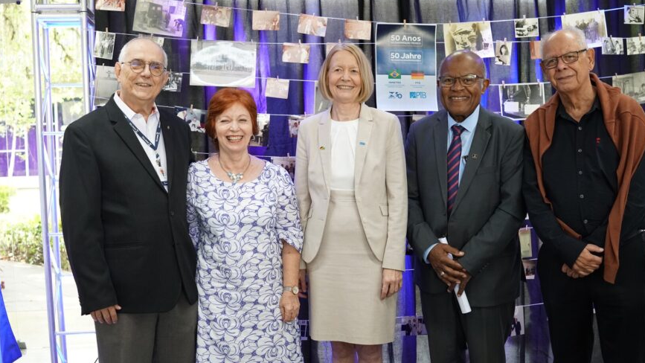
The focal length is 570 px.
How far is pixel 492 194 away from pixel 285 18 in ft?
4.86

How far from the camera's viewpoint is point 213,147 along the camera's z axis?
3.04 metres

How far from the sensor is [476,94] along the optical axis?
8.02 feet

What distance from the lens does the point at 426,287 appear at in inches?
96.6

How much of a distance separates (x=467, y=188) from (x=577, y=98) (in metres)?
0.59

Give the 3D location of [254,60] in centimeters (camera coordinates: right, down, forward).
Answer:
(-36, -64, 299)

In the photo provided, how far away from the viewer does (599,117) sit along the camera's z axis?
91.3 inches

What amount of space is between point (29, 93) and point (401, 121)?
5309 millimetres

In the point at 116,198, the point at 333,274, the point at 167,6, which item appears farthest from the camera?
the point at 167,6

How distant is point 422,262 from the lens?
246 cm

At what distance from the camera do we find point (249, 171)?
7.34 feet

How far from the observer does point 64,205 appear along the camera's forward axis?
202cm

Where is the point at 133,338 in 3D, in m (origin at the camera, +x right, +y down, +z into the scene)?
(-0.70, 0.59, 2.13)

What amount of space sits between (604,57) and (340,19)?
1550 millimetres

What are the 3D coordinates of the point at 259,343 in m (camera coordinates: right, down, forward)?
(-0.24, 0.62, 2.17)

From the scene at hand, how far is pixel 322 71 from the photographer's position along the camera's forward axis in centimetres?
255

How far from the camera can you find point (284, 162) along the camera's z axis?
122 inches

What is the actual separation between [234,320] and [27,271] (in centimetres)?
604

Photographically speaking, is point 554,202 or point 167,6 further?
point 167,6

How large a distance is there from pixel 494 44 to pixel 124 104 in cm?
205

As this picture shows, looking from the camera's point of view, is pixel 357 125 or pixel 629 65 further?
pixel 629 65

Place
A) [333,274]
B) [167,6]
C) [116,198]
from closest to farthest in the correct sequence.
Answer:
1. [116,198]
2. [333,274]
3. [167,6]
